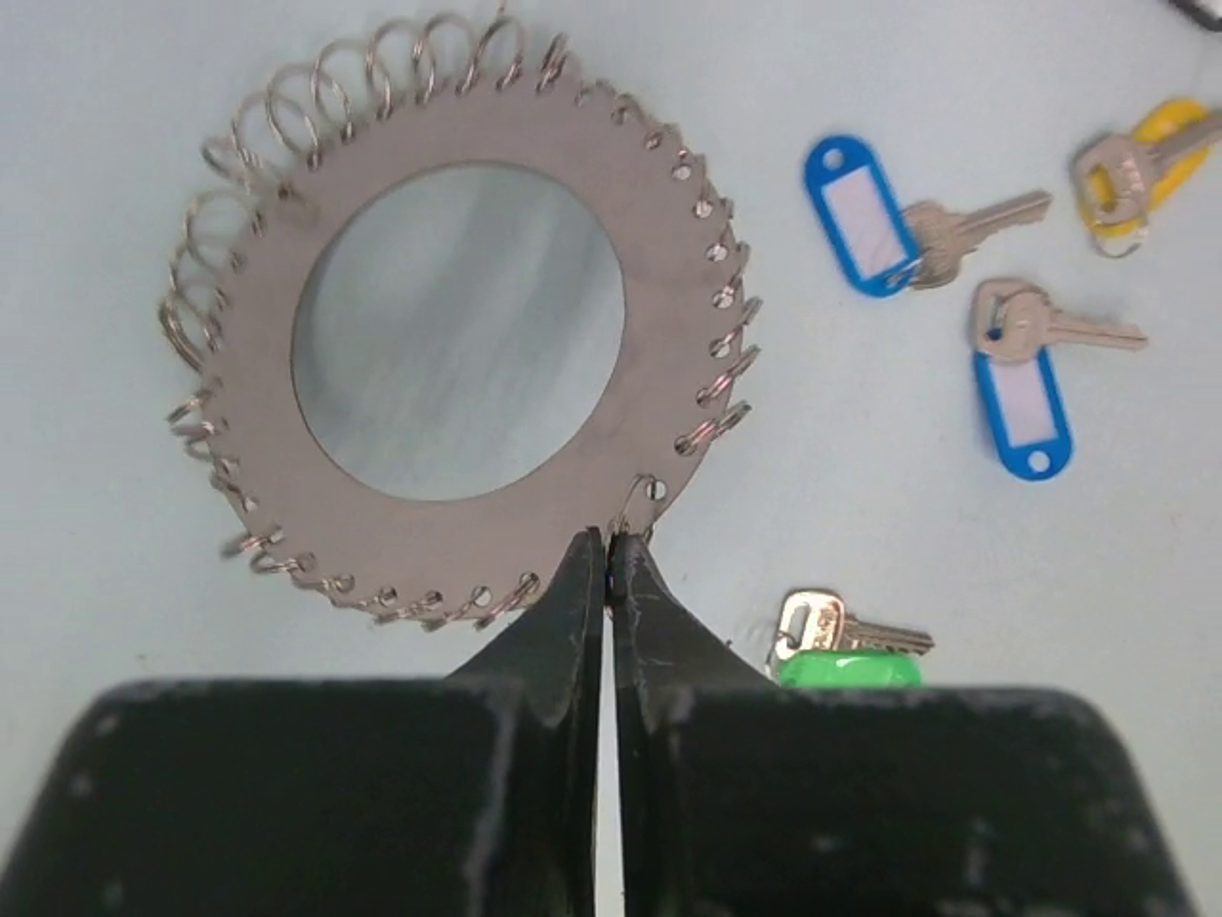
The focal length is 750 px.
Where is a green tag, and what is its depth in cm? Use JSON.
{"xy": [812, 669], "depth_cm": 23.4}
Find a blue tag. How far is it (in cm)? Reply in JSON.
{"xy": [860, 211], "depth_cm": 21.6}
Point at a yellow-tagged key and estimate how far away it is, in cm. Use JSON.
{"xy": [1173, 115], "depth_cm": 22.4}
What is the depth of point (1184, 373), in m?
0.24
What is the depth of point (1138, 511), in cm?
24.4
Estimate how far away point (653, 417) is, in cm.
20.7
